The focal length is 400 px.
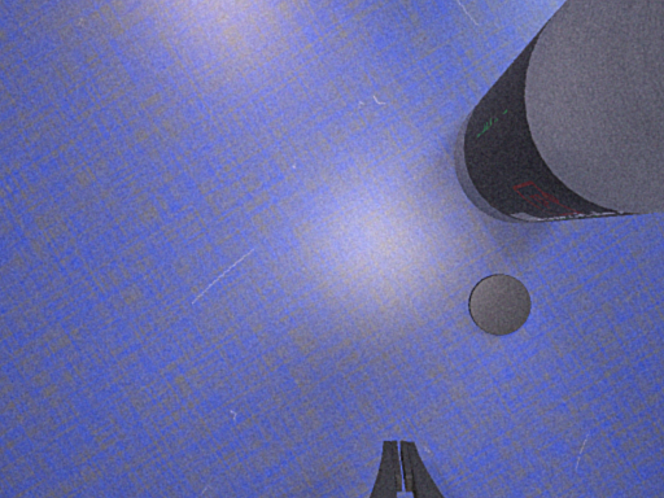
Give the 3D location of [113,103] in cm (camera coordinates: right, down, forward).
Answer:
(-8.2, -5.5, 15.6)

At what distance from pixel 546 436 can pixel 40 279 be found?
20.4cm

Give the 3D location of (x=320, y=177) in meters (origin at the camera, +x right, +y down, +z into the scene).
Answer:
(-0.004, -0.027, 0.150)

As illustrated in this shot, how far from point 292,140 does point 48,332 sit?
0.120 m

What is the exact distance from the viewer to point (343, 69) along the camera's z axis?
149mm

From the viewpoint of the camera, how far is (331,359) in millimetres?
152

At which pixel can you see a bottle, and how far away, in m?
(634,92), 0.058 m

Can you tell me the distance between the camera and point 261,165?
152mm

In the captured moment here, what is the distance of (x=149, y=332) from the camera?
158mm

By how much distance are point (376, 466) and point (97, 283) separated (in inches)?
5.08

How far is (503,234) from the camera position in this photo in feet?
0.477

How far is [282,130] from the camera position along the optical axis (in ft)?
0.496

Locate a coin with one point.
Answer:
[499, 304]

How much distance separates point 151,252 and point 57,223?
0.037 metres

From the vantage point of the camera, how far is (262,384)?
0.508ft

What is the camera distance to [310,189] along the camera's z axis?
0.151m
